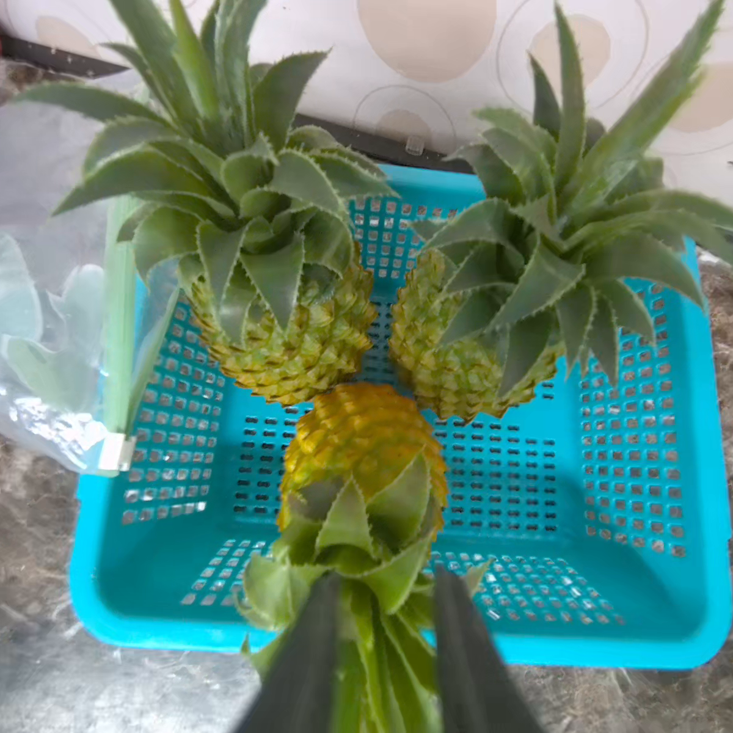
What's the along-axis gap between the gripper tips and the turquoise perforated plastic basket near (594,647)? 2.8 inches
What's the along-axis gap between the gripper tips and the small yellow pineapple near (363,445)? 4.1 inches
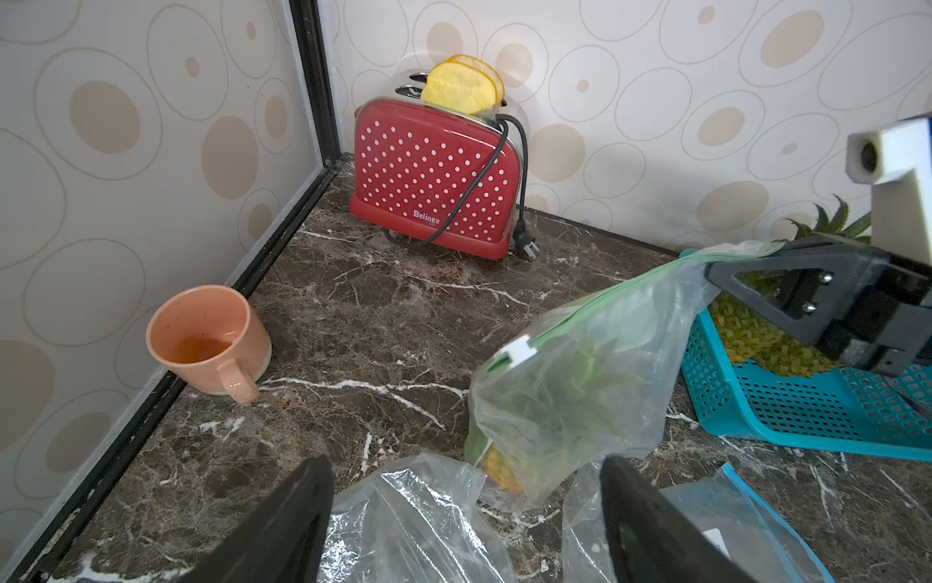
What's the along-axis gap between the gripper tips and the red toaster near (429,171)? 16.7 inches
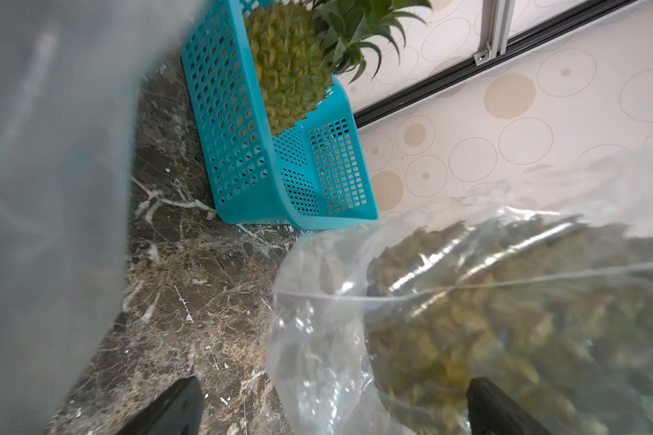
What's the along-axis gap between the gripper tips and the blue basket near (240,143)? 7.8 inches
